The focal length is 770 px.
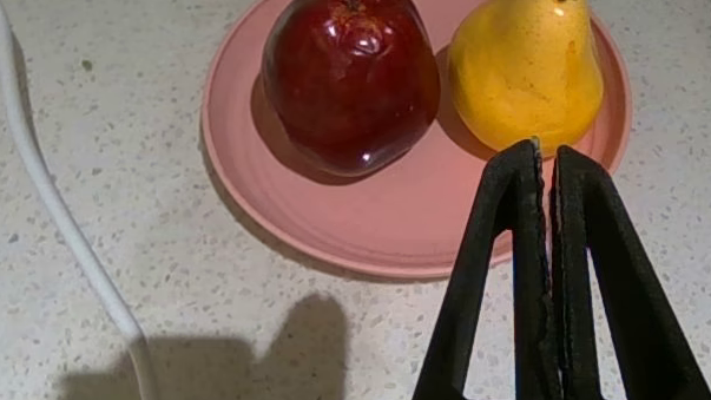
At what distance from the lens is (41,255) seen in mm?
346

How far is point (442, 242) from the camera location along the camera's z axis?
1.084 feet

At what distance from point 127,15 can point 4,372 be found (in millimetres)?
195

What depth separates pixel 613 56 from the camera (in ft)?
1.227

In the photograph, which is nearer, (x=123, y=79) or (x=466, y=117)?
(x=466, y=117)

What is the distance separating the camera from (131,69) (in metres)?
0.403

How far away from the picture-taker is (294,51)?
11.79 inches

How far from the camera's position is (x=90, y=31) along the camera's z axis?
1.373ft

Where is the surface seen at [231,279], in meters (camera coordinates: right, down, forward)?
(-0.051, 0.034, 0.335)

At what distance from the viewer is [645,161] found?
1.182 ft

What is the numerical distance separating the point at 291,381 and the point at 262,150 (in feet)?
0.347

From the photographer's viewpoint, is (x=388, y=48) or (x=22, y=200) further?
(x=22, y=200)

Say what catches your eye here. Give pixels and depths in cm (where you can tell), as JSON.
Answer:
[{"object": "white cable", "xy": [44, 181]}, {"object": "pink plate", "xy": [367, 220], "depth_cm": 33.8}]

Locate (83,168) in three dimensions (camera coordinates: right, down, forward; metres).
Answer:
(-0.122, -0.014, 0.370)

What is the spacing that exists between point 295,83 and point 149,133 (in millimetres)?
107

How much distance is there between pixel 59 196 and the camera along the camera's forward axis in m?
0.362

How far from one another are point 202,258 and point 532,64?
163 millimetres
